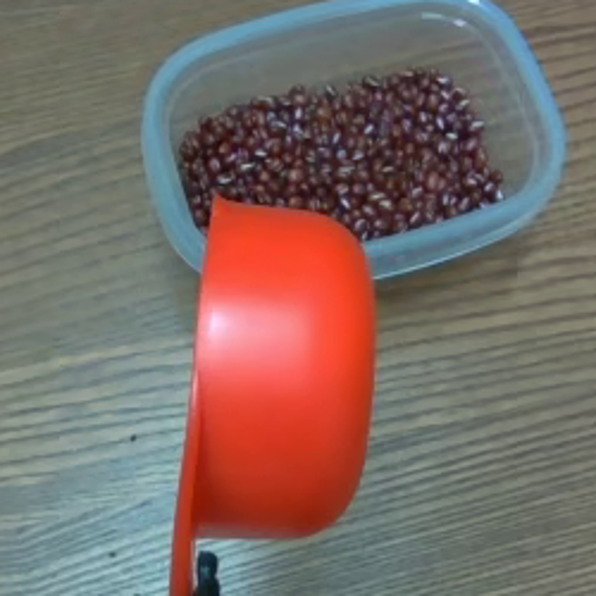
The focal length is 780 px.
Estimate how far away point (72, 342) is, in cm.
36.2
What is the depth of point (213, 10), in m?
0.416
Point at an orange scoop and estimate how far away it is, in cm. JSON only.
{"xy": [284, 368], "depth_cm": 10.3}
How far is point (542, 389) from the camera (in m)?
0.344
